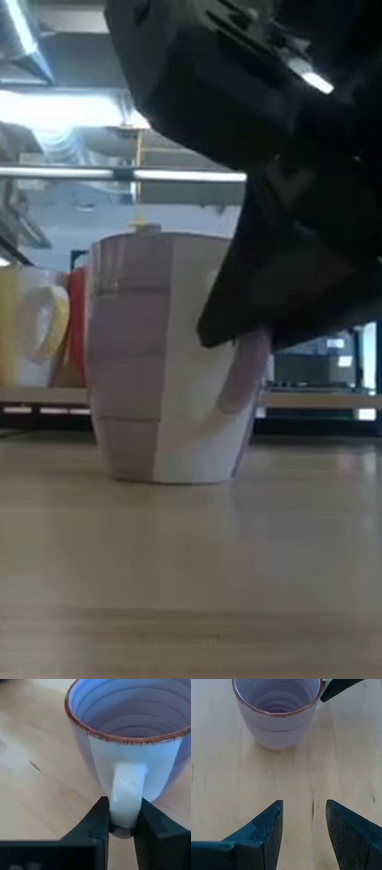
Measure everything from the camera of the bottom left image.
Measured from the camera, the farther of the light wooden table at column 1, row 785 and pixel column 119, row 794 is the light wooden table at column 1, row 785.
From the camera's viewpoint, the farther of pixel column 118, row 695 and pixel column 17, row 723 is pixel column 17, row 723.
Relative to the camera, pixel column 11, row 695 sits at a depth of 35 cm.
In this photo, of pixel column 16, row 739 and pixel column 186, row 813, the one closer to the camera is pixel column 186, row 813.
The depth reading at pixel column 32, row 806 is 19 cm.
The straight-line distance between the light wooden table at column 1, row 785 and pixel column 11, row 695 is 22 cm.
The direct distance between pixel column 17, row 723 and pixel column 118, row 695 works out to 21 cm.
